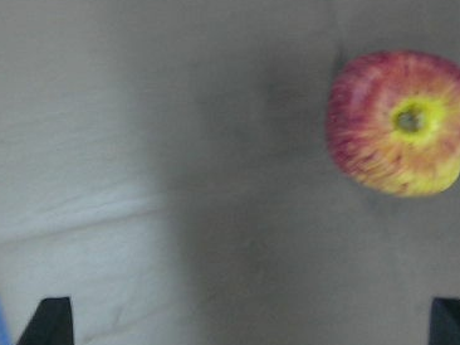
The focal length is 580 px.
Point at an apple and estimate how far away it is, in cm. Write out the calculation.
Position in the image: (401, 103)
Edge pixels: (389, 193), (408, 50)
Size in the image = √((408 − 389)² + (193 − 50)²) = 144 px
Real size ≈ 7.1 cm
Depth = focal length × real size ÷ size in the image = 580 × 7.1 ÷ 144 = 28.6 cm
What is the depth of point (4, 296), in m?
0.35
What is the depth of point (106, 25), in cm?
33.1
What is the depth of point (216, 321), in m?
0.34
